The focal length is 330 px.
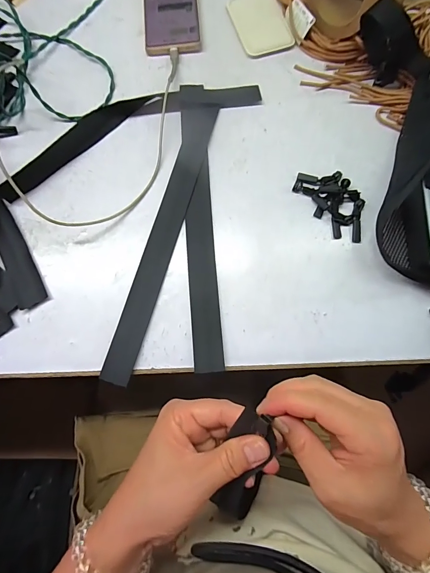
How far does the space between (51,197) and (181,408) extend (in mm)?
281

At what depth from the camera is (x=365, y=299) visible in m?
0.361

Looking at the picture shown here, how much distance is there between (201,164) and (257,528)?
371 millimetres

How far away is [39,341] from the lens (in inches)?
13.78

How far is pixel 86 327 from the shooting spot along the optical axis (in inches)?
13.90

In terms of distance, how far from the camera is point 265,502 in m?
0.331

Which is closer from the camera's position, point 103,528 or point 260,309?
point 103,528

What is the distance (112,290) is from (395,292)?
1.006 feet

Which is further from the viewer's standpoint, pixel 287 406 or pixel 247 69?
pixel 247 69

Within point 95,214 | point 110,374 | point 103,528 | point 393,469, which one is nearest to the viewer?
point 393,469

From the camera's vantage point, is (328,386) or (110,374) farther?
(110,374)

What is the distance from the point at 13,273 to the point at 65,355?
109 millimetres

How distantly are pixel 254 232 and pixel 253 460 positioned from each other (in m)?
0.231

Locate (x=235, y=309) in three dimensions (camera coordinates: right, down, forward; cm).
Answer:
(2.2, 2.4, 35.8)

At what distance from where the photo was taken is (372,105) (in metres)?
0.404

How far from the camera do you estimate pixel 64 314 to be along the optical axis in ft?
1.170

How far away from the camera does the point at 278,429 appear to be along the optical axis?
0.242 meters

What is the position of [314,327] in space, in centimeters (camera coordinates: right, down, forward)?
(10.5, 4.3, 35.5)

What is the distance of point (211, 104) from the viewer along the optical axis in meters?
0.410

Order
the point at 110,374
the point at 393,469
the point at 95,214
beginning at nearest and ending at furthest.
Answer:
the point at 393,469, the point at 110,374, the point at 95,214

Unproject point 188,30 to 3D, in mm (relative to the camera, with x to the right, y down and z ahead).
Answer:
(-36, -342, 423)

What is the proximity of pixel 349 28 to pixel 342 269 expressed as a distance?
11.60 inches

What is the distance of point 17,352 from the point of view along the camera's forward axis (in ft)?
1.141
